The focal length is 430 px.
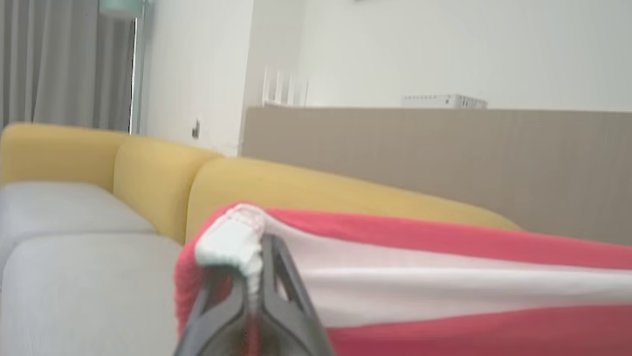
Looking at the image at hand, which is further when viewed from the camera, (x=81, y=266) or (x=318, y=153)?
(x=318, y=153)

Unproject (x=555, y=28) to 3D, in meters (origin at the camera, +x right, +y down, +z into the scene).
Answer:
(0.616, -0.386, 1.232)

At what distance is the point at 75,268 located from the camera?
1.014 metres

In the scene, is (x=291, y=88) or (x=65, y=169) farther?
(x=65, y=169)

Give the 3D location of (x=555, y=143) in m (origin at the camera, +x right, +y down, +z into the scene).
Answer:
(0.465, -0.064, 0.916)

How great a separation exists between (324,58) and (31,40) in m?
2.376

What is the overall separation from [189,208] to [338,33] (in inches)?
37.76

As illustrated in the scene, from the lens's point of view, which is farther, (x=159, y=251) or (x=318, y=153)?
(x=318, y=153)

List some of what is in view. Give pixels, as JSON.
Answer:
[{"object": "white band", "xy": [477, 286]}]

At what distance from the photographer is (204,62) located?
7.446 ft

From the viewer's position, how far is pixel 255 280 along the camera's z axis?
0.087 metres

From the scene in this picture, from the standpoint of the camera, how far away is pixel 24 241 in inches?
49.29

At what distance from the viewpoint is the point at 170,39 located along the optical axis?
8.958 feet

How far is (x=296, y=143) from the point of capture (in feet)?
5.239

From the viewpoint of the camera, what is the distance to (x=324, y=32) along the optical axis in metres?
1.946

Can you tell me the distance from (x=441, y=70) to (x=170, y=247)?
3.494 feet

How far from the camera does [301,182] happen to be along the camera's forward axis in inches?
44.88

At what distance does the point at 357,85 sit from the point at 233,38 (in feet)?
2.158
